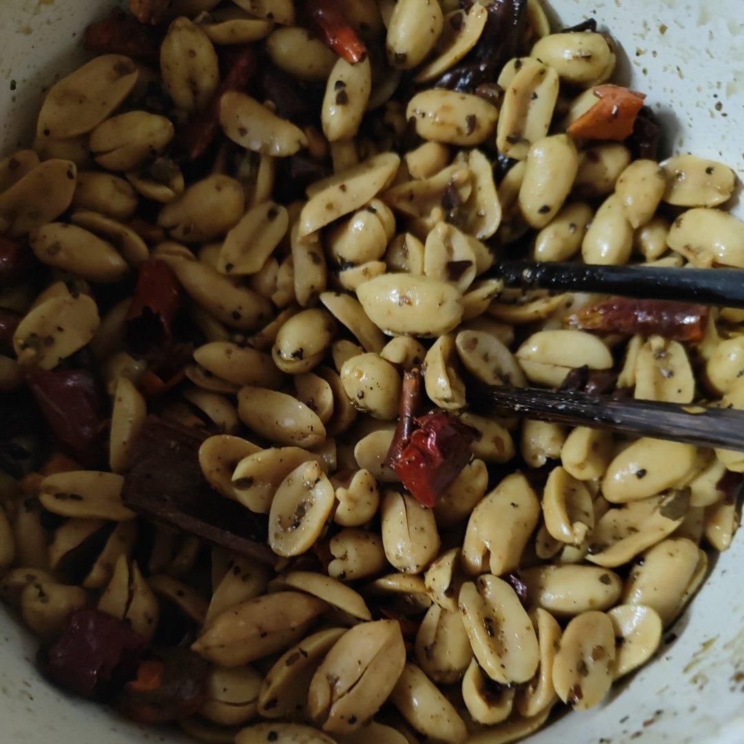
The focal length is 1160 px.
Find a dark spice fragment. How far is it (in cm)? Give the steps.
Location: (187, 491)
Edge pixels: (136, 442), (272, 563)
Apparent size = sqrt((272 - 136)**2 + (563 - 442)**2) = 182 px
True size ~ 3.1 cm
Distance = focal length * true size / apparent size = 1160 * 3.1 / 182 = 19.8 cm
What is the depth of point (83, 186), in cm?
21.4
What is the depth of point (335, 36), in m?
0.220
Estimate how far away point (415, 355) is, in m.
0.208
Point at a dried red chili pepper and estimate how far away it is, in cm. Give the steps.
Location: (644, 317)
Edge pixels: (568, 316), (707, 321)
Apparent size = sqrt((707 - 568)**2 + (321 - 316)**2) = 139 px
True size ~ 2.5 cm
Distance = focal length * true size / apparent size = 1160 * 2.5 / 139 = 20.9 cm
